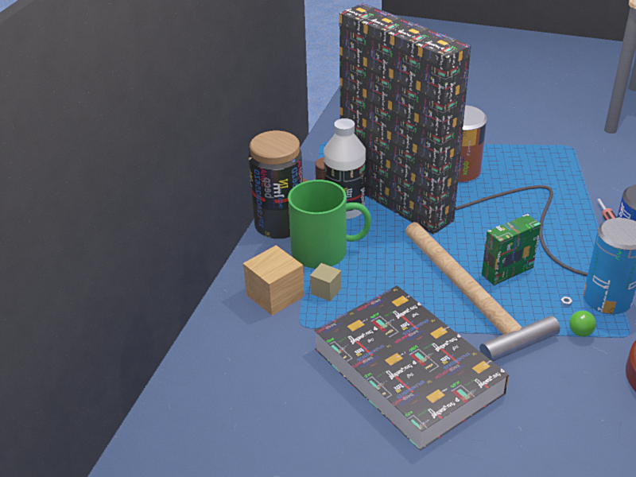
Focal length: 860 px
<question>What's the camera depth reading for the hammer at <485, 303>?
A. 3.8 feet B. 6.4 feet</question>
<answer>A. 3.8 feet</answer>
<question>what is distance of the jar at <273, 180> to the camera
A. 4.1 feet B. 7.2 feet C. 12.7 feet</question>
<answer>A. 4.1 feet</answer>
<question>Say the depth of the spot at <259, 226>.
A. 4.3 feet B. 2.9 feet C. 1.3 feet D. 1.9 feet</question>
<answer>A. 4.3 feet</answer>
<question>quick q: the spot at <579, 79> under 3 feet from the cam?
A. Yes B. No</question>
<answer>B. No</answer>
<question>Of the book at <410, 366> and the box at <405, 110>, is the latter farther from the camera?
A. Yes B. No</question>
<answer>A. Yes</answer>
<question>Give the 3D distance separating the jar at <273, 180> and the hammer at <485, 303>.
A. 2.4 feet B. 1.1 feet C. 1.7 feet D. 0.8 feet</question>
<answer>B. 1.1 feet</answer>
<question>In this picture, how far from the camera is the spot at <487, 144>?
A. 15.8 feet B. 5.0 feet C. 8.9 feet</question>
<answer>B. 5.0 feet</answer>
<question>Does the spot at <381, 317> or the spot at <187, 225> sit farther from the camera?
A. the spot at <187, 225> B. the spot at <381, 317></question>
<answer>A. the spot at <187, 225></answer>
